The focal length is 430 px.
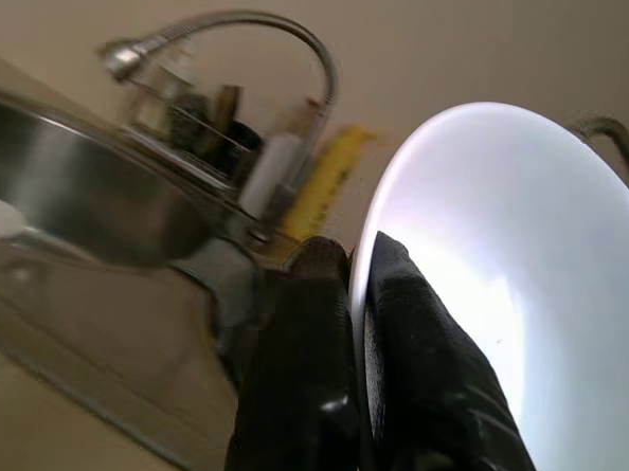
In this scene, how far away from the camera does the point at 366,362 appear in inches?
2.78

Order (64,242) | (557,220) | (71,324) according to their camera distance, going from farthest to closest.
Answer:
(64,242)
(71,324)
(557,220)

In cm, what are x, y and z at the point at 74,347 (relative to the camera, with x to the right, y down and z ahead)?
(-11.6, 5.4, 20.6)

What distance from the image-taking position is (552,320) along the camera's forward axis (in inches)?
6.20

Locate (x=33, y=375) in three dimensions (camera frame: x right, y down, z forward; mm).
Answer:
(-117, 58, 177)

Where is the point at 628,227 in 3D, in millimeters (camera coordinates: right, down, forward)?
(102, -3, 140)

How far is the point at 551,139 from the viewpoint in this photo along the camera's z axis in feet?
0.429

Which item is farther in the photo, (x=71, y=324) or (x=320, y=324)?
(x=71, y=324)

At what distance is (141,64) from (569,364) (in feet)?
1.475

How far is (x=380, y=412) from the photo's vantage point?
6.5 centimetres

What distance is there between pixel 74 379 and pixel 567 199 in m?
0.209

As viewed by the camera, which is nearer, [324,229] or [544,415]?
[544,415]

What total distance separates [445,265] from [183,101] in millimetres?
561

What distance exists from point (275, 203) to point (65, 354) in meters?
0.375

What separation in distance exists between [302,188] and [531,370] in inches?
19.26

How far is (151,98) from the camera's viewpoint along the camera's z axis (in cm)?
63.7

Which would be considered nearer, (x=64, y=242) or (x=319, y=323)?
(x=319, y=323)

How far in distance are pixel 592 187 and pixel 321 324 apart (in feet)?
0.395

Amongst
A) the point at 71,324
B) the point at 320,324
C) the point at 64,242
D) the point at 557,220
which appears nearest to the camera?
the point at 320,324

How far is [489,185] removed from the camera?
14.1 cm

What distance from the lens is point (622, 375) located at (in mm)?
147

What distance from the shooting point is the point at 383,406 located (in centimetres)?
6.4

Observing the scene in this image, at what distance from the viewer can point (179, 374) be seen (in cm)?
23.4
